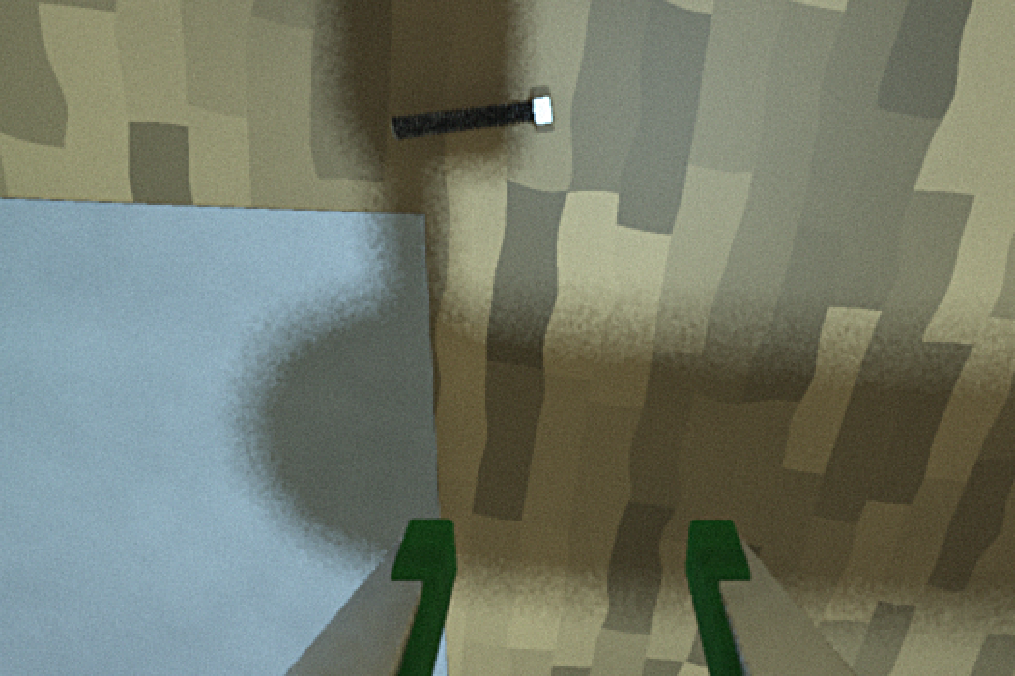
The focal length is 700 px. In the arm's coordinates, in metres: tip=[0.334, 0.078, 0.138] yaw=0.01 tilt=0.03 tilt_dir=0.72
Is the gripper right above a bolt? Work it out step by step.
Bolt: pixel (478, 118)
Spot straight below the gripper: (567, 400)
Offset right in the picture ≈ -0.019 m
Offset up in the picture ≈ 0.067 m
Picture right, in the arm's axes = (cos(yaw), sin(yaw)) = (cos(0.01), sin(0.01)) = (1.000, 0.010)
Picture up, in the arm's axes = (-sin(yaw), cos(yaw)) = (-0.010, 1.000)
Move = offset right · picture right + offset up · picture up = -0.019 · (1.000, 0.010) + 0.067 · (-0.010, 1.000) = (-0.020, 0.067) m
New position = tip + move = (0.334, 0.078) + (-0.020, 0.067) = (0.314, 0.145) m
Distance to move = √((-0.020)² + 0.067²) = 0.070 m
Lined up (within 0.02 m)? 0.070 ≥ 0.02, so no
